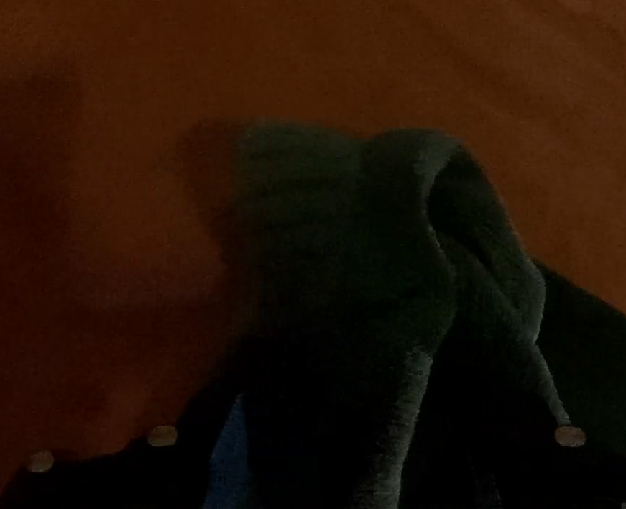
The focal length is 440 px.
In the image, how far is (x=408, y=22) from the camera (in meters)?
0.19

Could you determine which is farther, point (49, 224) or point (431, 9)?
point (431, 9)

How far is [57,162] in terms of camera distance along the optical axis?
0.460ft

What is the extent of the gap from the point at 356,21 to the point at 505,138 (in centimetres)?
8.6

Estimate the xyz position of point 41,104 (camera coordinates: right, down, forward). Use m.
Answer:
(-0.109, -0.057, 0.144)

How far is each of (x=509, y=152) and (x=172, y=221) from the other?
140 millimetres

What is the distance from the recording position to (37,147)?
140 mm

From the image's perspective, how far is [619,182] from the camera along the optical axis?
18.7 cm

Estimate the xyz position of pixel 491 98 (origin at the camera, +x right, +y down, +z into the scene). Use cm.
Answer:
(8.1, -7.2, 18.3)

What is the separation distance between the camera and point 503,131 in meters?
0.18

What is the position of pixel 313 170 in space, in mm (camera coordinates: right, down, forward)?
(0, -27, 143)

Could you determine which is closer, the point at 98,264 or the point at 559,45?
the point at 98,264

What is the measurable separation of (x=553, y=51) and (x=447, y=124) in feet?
0.34

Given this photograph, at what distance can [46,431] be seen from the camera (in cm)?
11.7

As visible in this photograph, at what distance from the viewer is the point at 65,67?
15.0cm

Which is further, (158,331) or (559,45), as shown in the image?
(559,45)

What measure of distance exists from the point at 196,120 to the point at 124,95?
0.105ft

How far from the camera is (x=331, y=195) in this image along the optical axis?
0.14m

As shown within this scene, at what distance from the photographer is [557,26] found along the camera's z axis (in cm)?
21.1

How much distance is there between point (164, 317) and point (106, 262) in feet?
0.09

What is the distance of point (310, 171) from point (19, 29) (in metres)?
0.15
